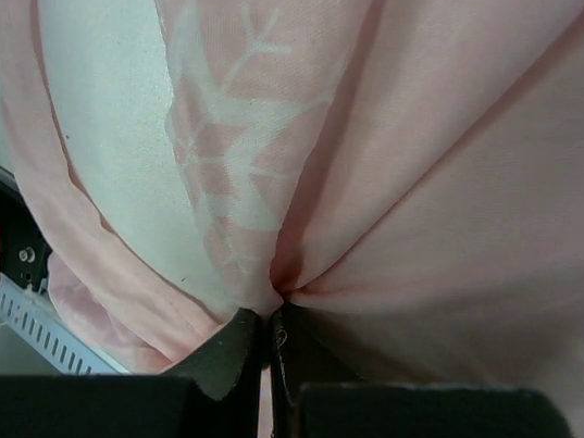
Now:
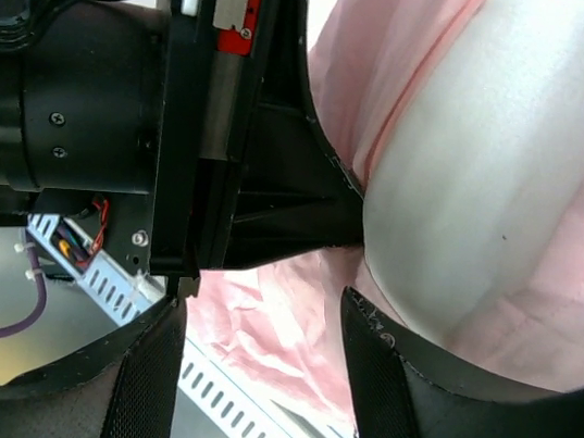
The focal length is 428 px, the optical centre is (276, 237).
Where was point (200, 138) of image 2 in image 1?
moved
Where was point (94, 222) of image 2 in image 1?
out of view
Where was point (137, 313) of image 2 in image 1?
[40, 327]
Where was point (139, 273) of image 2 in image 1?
[30, 287]
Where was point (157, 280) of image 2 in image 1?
[50, 292]
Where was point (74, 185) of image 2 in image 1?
moved
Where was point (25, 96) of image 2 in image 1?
out of view
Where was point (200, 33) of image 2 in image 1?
moved
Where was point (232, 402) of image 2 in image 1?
hidden
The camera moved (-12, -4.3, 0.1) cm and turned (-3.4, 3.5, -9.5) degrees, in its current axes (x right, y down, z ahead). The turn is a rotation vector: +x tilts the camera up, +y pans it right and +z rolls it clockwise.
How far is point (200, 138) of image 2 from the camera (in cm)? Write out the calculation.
In image 1: it moved, so can't triangulate
Depth ≈ 10.9 cm
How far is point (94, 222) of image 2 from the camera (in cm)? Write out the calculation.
In image 1: out of view, so can't triangulate
Depth ≈ 36.6 cm
